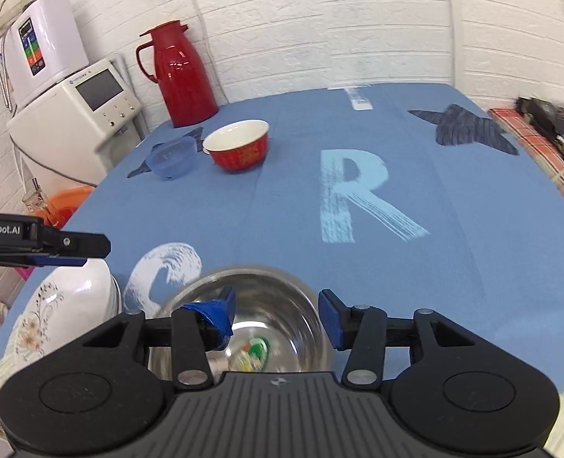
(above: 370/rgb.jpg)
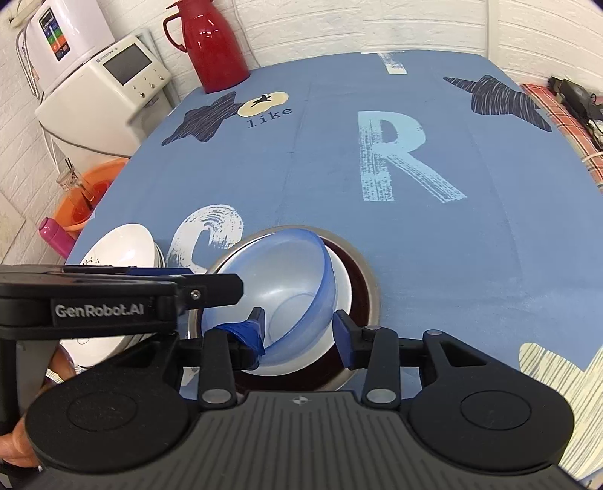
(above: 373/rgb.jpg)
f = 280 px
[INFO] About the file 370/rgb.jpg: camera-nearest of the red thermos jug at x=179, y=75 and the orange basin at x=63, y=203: the red thermos jug
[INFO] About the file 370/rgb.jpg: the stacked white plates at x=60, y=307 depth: 27.7cm
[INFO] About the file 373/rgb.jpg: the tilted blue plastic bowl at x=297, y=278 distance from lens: 16.5cm
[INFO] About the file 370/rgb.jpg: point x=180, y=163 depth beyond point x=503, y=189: 16.8cm
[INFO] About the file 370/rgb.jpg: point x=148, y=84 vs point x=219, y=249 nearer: point x=219, y=249
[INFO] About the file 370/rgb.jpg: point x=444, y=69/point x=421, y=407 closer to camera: point x=421, y=407
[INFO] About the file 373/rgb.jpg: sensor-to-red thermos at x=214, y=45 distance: 55.7cm
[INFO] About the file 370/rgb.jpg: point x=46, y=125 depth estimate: 60.0cm
